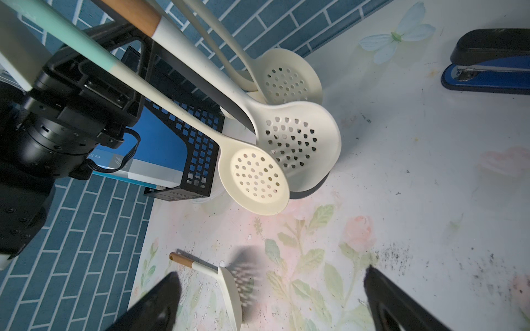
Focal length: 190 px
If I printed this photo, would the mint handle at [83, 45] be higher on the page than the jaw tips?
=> yes
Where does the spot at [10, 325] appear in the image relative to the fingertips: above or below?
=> below
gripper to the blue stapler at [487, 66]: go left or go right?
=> right
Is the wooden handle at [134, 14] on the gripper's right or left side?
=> left
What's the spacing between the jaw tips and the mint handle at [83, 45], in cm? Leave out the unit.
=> 17.3
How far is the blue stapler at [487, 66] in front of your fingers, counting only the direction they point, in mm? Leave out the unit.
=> 194
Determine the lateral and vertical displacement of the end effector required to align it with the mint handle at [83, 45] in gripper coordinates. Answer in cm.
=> left 11.8, up 10.2
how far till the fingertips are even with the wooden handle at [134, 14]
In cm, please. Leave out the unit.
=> 9.0
